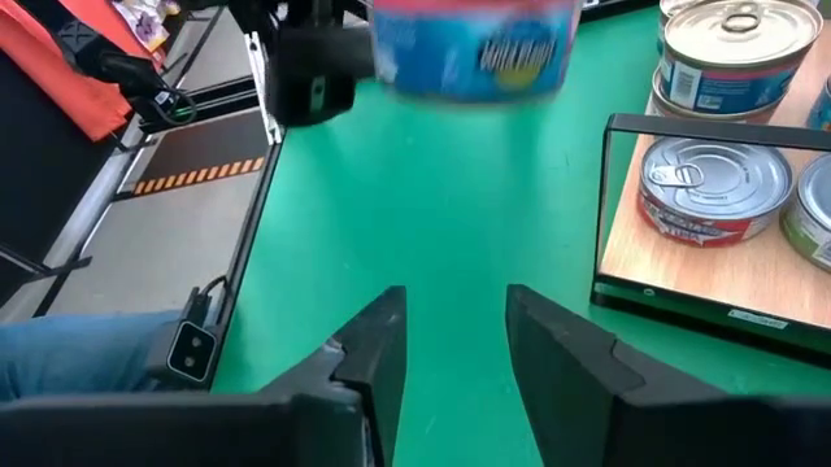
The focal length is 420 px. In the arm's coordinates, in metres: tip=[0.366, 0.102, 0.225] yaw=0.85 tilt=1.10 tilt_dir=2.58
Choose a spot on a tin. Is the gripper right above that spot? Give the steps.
Tin: pixel (740, 40)
Spot straight below the gripper: below the picture
Gap right in the picture ≈ 0.186 m
Gap up in the picture ≈ 0.222 m
Picture right, in the arm's axes = (cos(yaw), sin(yaw)) = (cos(0.85), sin(0.85)) = (0.660, 0.751)
Picture up, in the arm's axes = (-sin(yaw), cos(yaw)) = (-0.751, 0.660)
Move = gap right × picture right + gap up × picture up = 0.186 × (0.660, 0.751) + 0.222 × (-0.751, 0.660) = (-0.044, 0.286) m
Goal = tip + move = (0.366, 0.102) + (-0.044, 0.286) = (0.322, 0.388) m
Length of the move = √((-0.044)² + 0.286²) = 0.289 m
Lined up (within 0.02 m)? 0.289 ≥ 0.02, so no
